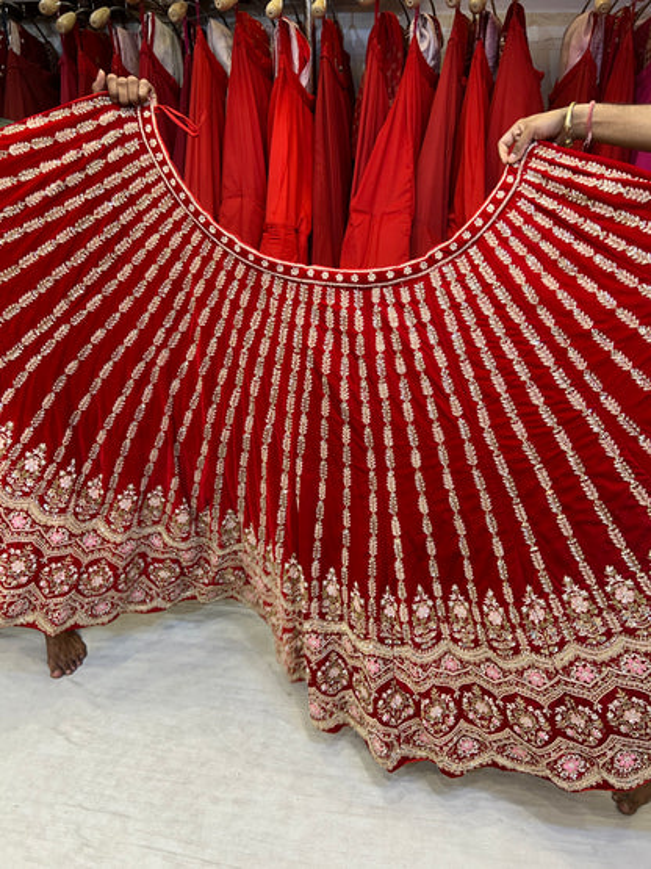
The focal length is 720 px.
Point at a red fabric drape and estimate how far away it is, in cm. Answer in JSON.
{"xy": [330, 147], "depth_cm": 189.4}
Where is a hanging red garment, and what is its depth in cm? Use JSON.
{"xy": [392, 169], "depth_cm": 180.8}
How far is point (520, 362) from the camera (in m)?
1.443
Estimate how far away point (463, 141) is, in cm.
177.8
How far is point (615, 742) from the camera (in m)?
1.495
